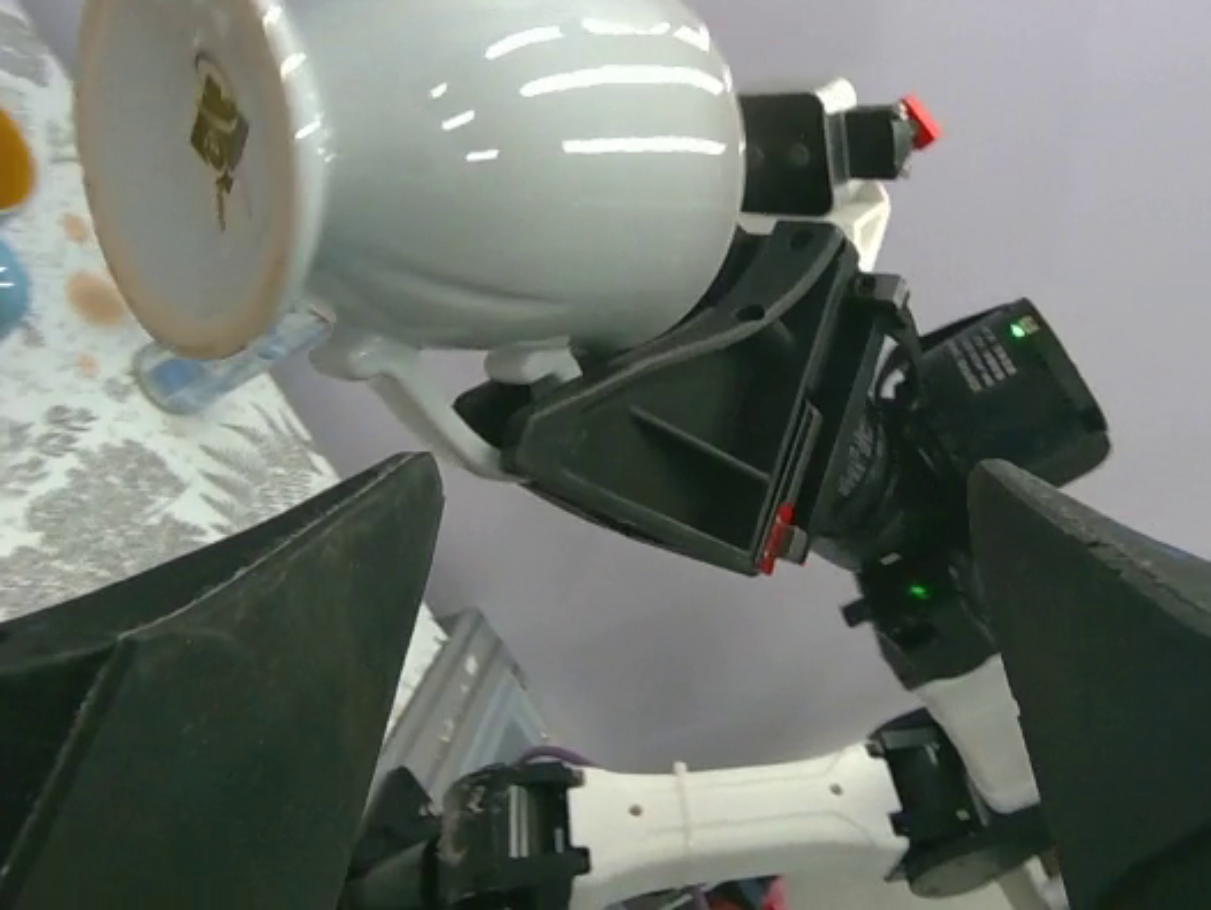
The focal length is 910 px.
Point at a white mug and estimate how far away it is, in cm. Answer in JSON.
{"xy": [480, 157], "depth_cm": 14.7}
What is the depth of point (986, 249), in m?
0.684
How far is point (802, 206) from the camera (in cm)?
30.0
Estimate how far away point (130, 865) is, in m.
0.073
